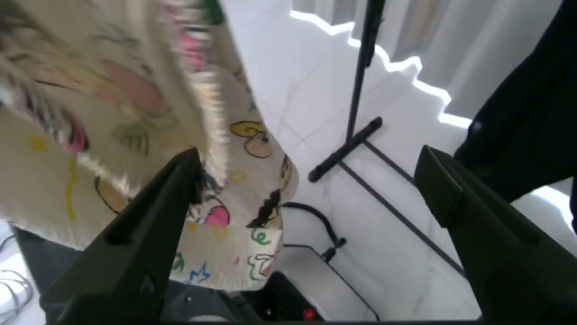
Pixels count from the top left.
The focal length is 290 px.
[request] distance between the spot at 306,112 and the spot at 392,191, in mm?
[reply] 492
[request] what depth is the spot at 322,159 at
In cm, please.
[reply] 118.0
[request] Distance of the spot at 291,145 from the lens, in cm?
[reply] 121.9
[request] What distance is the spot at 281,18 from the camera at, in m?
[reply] 1.561
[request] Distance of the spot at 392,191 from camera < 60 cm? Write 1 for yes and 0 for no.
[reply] 0
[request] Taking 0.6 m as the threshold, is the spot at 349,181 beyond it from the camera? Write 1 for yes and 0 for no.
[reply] 1
